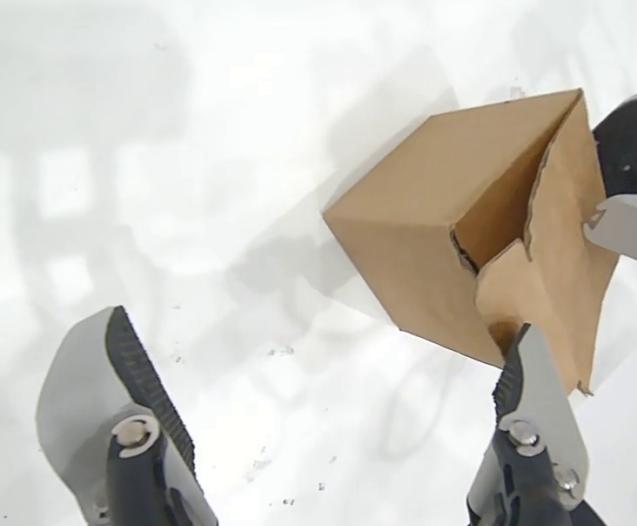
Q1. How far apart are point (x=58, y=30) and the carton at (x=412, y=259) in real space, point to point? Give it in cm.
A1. 14.0 centimetres.

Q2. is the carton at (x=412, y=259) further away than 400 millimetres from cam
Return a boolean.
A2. False

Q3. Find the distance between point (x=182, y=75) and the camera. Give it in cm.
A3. 16.5 centimetres.

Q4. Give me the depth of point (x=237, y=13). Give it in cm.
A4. 17.0 centimetres.

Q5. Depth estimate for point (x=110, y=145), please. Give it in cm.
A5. 15.7 centimetres.

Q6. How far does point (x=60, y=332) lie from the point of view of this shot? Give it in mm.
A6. 157 millimetres.

